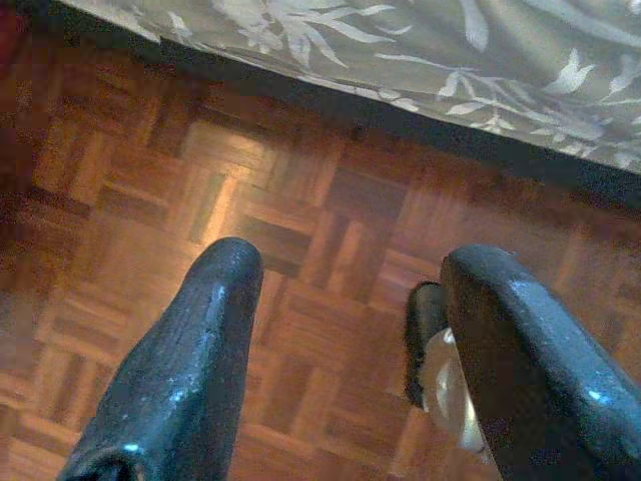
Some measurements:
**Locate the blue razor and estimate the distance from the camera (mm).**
no blue razor in this image

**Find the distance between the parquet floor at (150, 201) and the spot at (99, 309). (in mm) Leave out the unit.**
213

